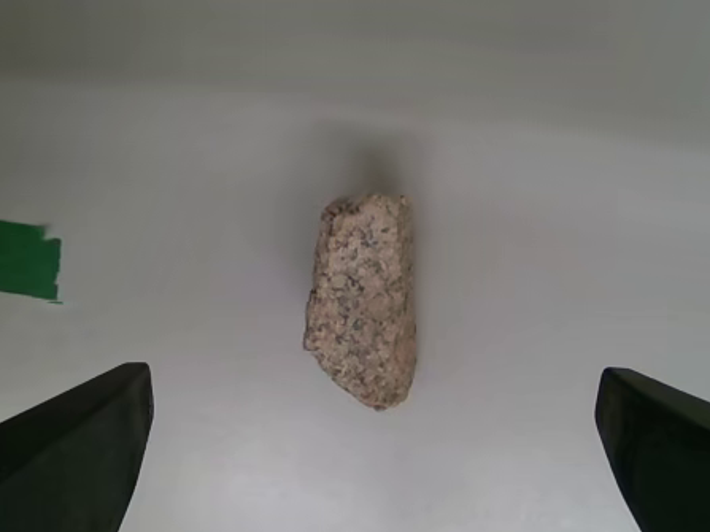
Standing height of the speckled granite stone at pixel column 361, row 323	1.5 in
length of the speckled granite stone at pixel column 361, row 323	2.3 in
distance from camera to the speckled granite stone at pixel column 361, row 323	6.9 in
